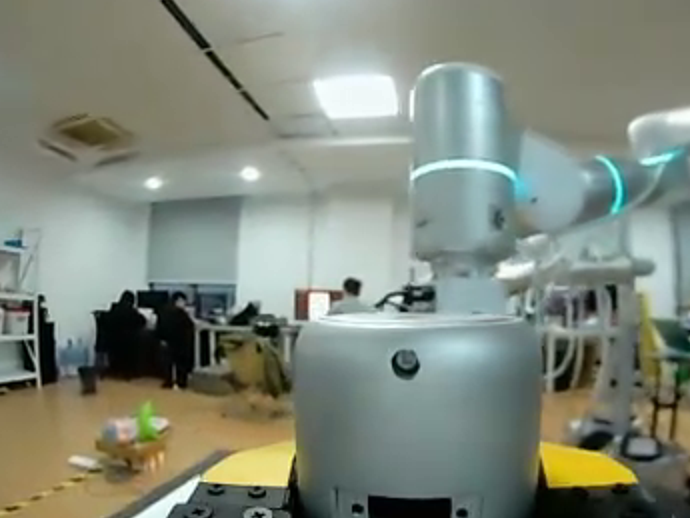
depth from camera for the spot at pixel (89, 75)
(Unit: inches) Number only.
101.4
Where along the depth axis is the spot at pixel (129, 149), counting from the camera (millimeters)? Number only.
4124
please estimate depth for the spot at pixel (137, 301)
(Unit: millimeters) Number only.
5269
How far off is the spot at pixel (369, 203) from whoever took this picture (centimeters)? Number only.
497.7
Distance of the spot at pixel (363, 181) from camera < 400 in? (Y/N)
Y
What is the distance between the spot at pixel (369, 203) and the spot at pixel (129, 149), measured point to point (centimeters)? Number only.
287.2
